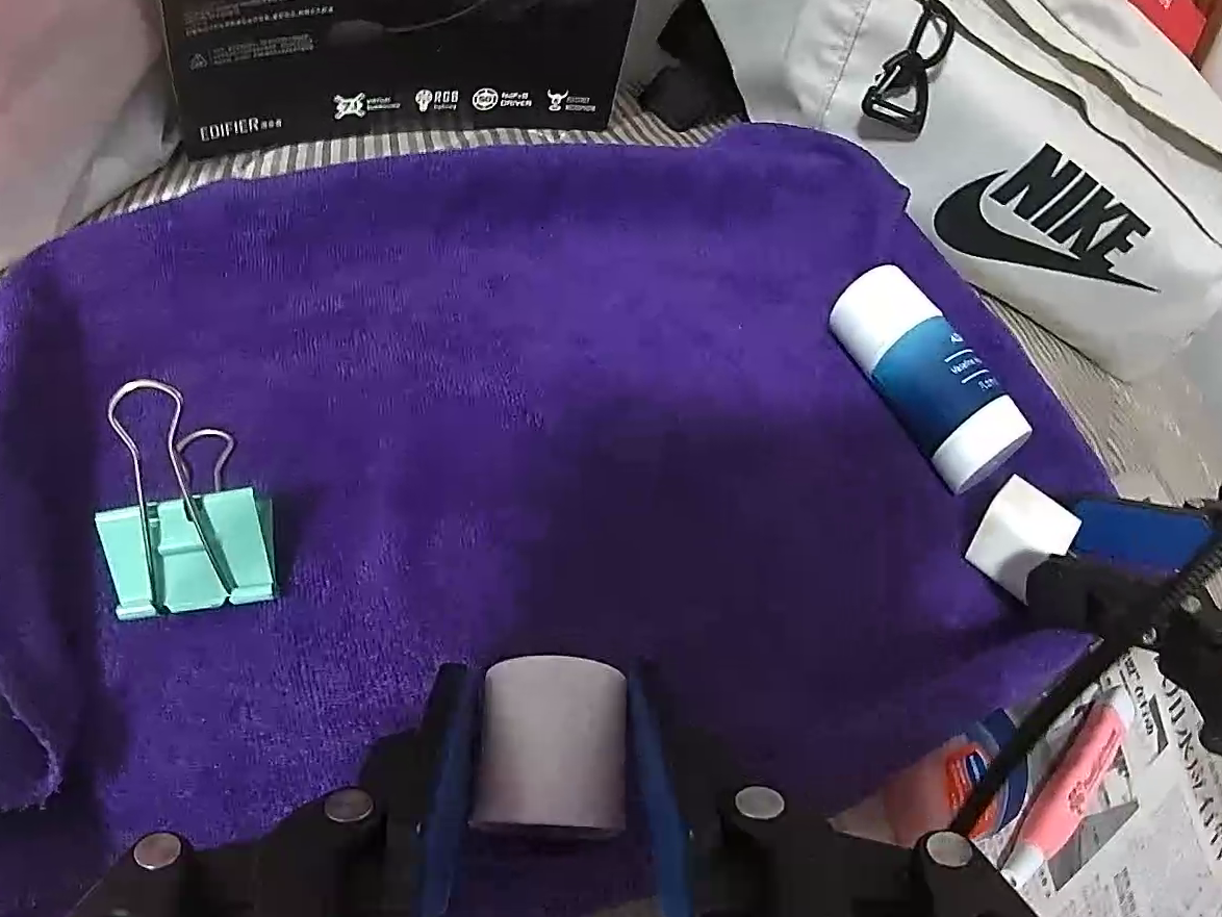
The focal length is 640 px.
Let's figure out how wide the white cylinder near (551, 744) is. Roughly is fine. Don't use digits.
Twenty-four millimetres.
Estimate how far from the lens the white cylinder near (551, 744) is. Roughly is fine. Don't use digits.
Ninety-seven millimetres.
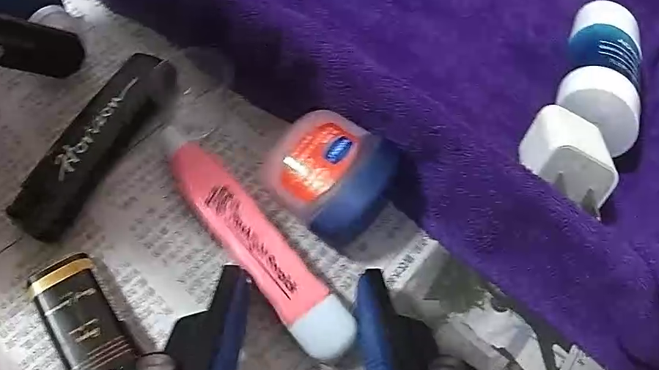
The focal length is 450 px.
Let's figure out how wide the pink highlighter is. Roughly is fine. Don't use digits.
Fifteen millimetres.
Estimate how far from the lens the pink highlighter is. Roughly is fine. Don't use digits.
One hundred fifteen millimetres.
